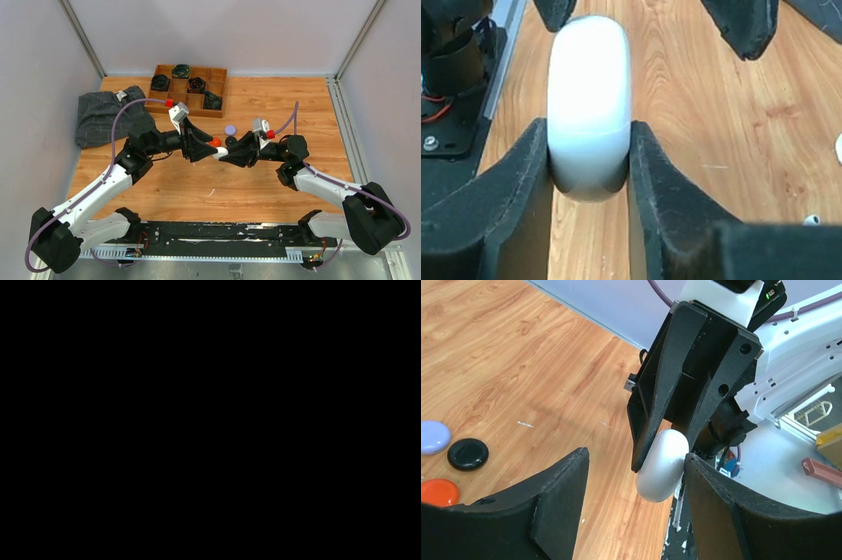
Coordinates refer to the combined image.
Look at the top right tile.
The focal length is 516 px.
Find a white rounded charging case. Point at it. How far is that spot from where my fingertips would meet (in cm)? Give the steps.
Where the fingertips would meet: at (592, 133), depth ~ 14.9 cm
White rounded charging case: at (589, 99), depth ~ 11.6 cm
Ahead = object depth - fingertip depth = 11.6 - 14.9 = -3.3 cm
Right of the fingertips ~ 0.1 cm
Down from the fingertips ~ -1.2 cm
Straight-line distance = sqrt(ahead**2 + right**2 + down**2) = sqrt((-3.3)**2 + 0.1**2 + (-1.2)**2) = 3.5 cm
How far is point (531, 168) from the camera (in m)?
0.106
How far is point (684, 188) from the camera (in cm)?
9.5
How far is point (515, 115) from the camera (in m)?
0.515
